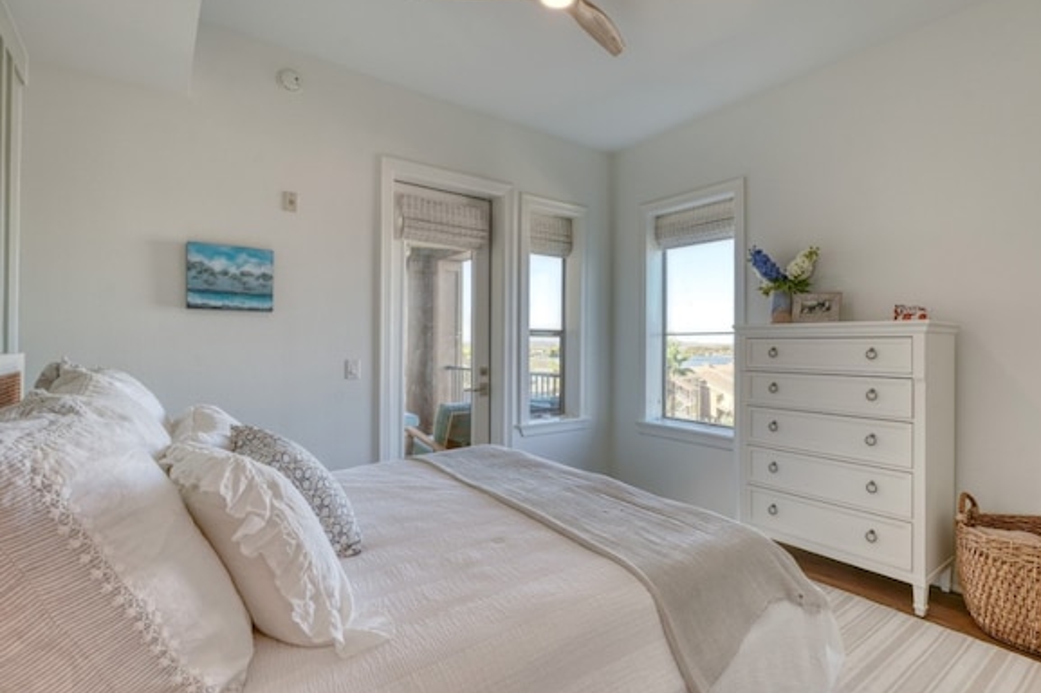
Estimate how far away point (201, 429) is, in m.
1.552
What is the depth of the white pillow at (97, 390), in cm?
143.6
